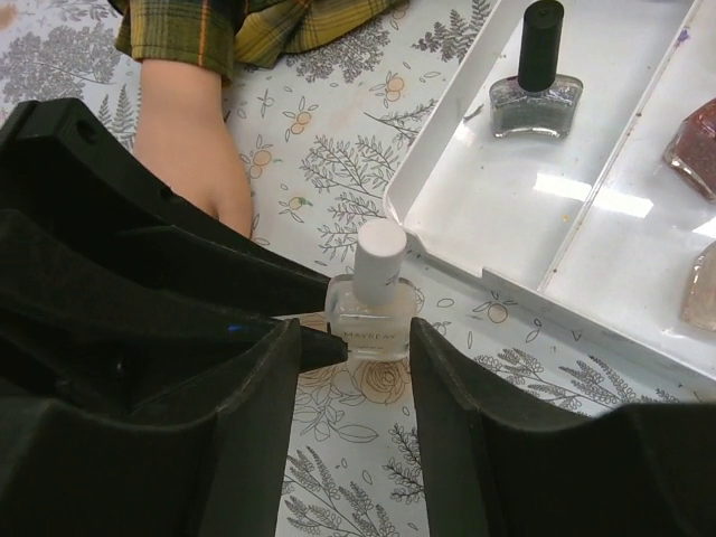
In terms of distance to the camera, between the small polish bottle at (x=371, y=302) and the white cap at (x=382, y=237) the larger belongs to the small polish bottle.
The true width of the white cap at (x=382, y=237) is 1.4 cm.
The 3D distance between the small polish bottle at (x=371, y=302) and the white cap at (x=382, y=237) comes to 3.0 cm.
